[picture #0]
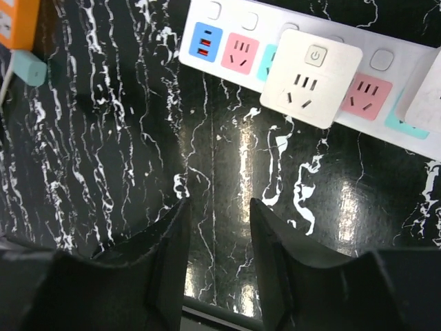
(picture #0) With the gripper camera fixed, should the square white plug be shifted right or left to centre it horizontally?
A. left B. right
A

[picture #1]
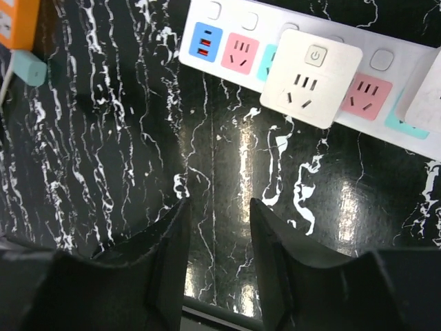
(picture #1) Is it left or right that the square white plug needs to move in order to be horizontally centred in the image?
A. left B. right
A

